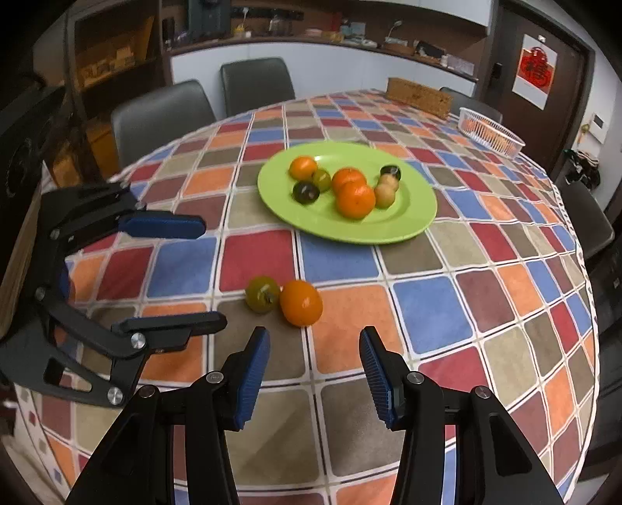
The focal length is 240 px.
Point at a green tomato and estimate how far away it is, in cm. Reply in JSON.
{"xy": [262, 294], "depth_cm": 16.8}
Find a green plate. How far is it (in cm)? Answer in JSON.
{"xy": [412, 225], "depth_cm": 22.9}
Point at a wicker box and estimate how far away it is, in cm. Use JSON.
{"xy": [420, 96], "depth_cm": 64.8}
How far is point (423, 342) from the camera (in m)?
0.173
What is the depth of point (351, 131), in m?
0.433
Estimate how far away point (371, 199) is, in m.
0.228
